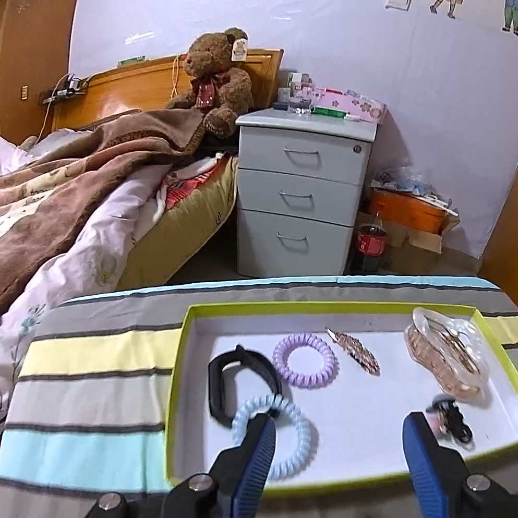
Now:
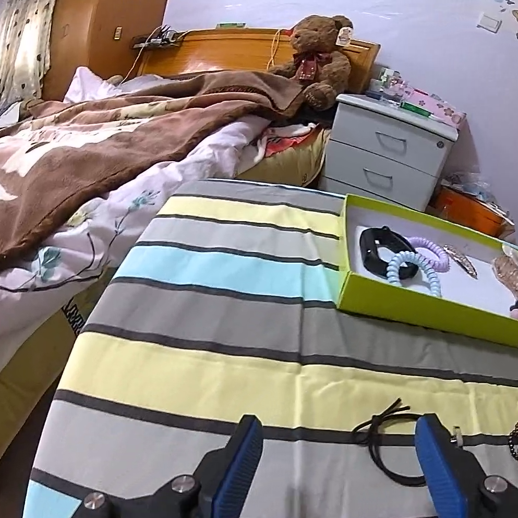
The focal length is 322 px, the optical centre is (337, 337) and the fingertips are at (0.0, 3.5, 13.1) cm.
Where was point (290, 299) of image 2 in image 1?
[132, 493]
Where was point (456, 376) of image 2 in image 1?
out of view
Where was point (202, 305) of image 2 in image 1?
[60, 514]
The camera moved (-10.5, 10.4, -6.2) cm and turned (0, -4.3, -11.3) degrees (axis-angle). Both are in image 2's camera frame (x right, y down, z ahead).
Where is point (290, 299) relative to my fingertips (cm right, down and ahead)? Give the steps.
In image 1: (132, 493)
Lens distortion: too large to triangulate
Estimated depth ≈ 23.3 cm
Right of the camera = (x − centre x) × depth ÷ focal length = (290 − 337) × 23.3 ÷ 322 = -3.4 cm
Down from the camera = (y − centre y) × depth ÷ focal length = (299 − 337) × 23.3 ÷ 322 = -2.7 cm
Offset = (right, down, depth) − fingertips = (-3.4, -2.7, 23.3) − (0.0, 3.5, 13.1) = (-3.4, -6.2, 10.2) cm
Would closing now pinch that exact spot? no
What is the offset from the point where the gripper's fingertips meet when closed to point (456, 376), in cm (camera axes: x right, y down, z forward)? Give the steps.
In image 1: out of view, so can't triangulate
Estimated depth ≈ 22.5 cm
Right of the camera ≈ 8.8 cm
Down from the camera ≈ 2.9 cm
Offset = (right, down, depth) − fingertips = (8.8, 2.9, 22.5) − (0.0, 3.5, 13.1) = (8.8, -0.6, 9.4) cm
Would closing now pinch that exact spot? no
